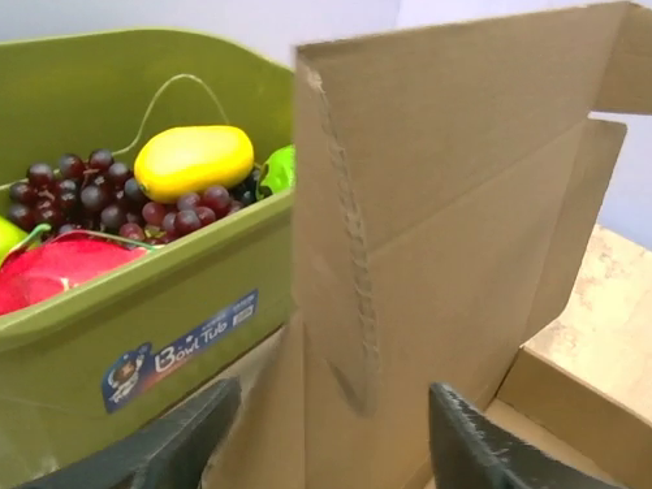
[request] If you stood behind the camera looking the way it points, which hand would be on the side of the olive plastic tub @ column 30, row 385: right or left?
[reply] left
[request] If the yellow mango-shaped fruit @ column 184, row 160 slid sideways at a constant speed, which way, right or left, would get it out of the photo later?
[reply] right
